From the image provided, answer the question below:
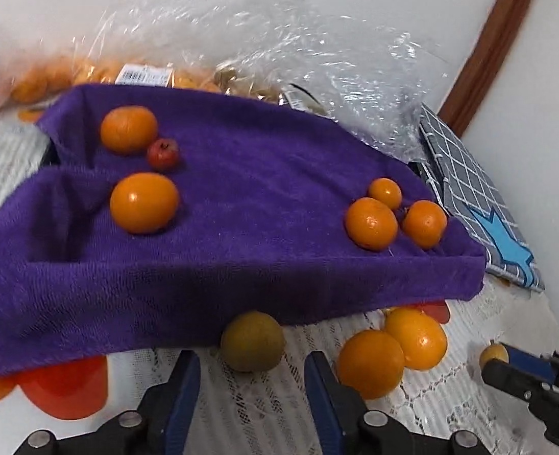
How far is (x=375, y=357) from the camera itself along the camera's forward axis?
5.03 inches

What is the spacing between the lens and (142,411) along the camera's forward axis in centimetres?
6.9

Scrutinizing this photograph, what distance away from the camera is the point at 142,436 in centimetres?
6.1

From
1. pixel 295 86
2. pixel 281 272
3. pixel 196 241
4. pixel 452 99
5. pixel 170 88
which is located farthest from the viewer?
pixel 452 99

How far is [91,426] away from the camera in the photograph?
0.267 feet

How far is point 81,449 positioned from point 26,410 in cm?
4.8

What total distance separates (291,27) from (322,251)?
307mm

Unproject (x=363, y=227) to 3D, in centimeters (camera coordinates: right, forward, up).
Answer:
(5.9, 21.5, 0.1)

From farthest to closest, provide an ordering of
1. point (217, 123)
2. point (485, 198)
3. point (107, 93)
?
point (485, 198)
point (217, 123)
point (107, 93)

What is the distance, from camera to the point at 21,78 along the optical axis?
0.20 m

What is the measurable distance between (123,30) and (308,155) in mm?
254

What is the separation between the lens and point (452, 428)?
140 millimetres

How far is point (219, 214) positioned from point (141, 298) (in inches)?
3.74

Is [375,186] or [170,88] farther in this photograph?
[375,186]

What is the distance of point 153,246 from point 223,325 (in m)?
0.06

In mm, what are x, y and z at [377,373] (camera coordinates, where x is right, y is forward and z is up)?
(45, 124, -63)

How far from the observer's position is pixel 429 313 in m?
0.21

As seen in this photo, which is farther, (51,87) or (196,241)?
(51,87)

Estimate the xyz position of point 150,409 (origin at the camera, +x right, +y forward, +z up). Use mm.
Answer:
(-35, 70, -49)

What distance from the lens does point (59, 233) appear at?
0.12 m

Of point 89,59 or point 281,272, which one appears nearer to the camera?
point 281,272

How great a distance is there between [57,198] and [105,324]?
66 mm

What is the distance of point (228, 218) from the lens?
19.2 cm
